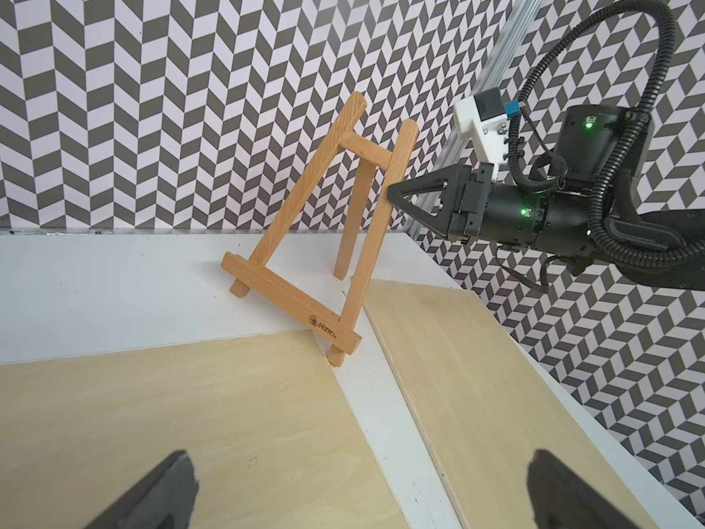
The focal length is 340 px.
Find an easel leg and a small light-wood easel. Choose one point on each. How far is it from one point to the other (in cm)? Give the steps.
Easel leg: at (350, 115), depth ≈ 40.9 cm
Small light-wood easel: at (336, 327), depth ≈ 37.8 cm
Gap in the image plane ≈ 23.5 cm
Depth gap = 40.9 − 37.8 = 3.1 cm
Straight-line distance = √(gap in the image plane² + depth gap²) = √(23.5² + 3.1²) = 23.7 cm
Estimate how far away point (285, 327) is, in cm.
44.7
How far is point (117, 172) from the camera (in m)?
0.443
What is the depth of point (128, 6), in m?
0.355
